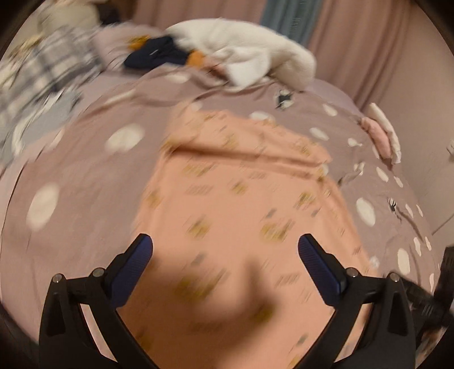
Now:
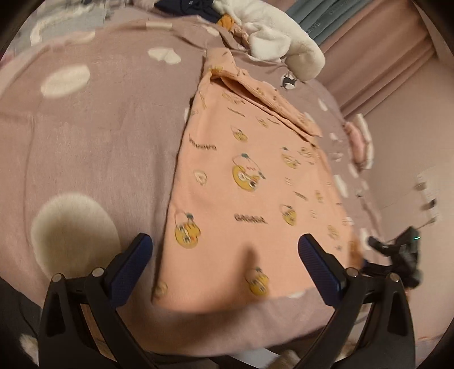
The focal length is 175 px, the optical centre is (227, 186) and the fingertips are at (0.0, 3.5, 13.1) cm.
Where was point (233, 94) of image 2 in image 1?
[200, 161]
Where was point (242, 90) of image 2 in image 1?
[210, 151]
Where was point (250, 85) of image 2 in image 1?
[213, 144]
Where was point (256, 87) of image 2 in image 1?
[222, 143]
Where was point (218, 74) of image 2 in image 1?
[174, 147]
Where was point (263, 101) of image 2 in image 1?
[240, 152]
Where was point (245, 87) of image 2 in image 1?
[209, 149]
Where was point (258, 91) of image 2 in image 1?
[227, 147]
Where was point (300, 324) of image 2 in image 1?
out of view
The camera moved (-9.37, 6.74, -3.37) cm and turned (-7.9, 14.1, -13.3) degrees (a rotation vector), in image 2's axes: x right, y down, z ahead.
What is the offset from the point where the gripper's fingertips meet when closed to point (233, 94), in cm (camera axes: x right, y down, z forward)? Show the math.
Match in image 1: (200, 161)
Lens distortion: significant, but it mostly cancels in the depth
Corrected for the turn = (200, 161) rotated by (7.9, -14.1, 13.3) degrees = (162, 122)
Shift in x = 162 − 233 = -71 px
Pixels from centre = 162 − 227 = -65 px
Depth = (focal length × move right − pixels from centre × move ahead) / shift = (175 × (-9.37) − (-65) × (-3.37)) / (-71) = (-1639.75 − 219.05) / (-71) = -1858.8 / (-71) = 26.2 cm
Right of the camera ≈ 1.1 cm
Down from the camera ≈ -15.2 cm
From the fingertips = (right, down, depth) − fingertips = (1.1, -15.2, 26.2) − (0.0, 3.5, 13.1) = (1.1, -18.7, 13.1) cm
Is that point where the fingertips would close? no
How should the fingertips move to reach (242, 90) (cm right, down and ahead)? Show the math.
Match in image 1: (210, 151)
Lens distortion: significant, but it mostly cancels in the depth
Corrected for the turn = (210, 151) rotated by (7.9, -14.1, 13.3) degrees = (176, 114)
Shift in x = 176 − 242 = -66 px
Pixels from centre = 176 − 227 = -51 px
Depth = (focal length × move right − pixels from centre × move ahead) / shift = (175 × (-9.37) − (-51) × (-3.37)) / (-66) = (-1639.75 − 171.87) / (-66) = -1811.62 / (-66) = 27.4 cm
Right of the camera ≈ 2.7 cm
Down from the camera ≈ -16.9 cm
From the fingertips = (right, down, depth) − fingertips = (2.7, -16.9, 27.4) − (0.0, 3.5, 13.1) = (2.7, -20.4, 14.3) cm
Is that point where the fingertips would close? no
